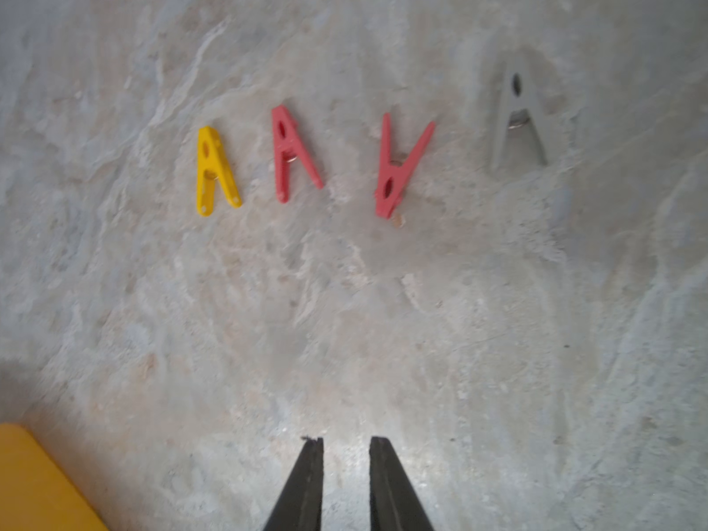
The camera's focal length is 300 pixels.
Query: Which side of the red clothespin @ column 392, row 179 would I tap, right or left as seen in the image, to move it closer to the grey clothespin @ column 519, row 100?
Result: Left
Query: Suppose the red clothespin @ column 392, row 179 and the grey clothespin @ column 519, row 100 switched positions. On which side of the grey clothespin @ column 519, row 100 would the red clothespin @ column 392, row 179 then be, left or right?
Result: Right
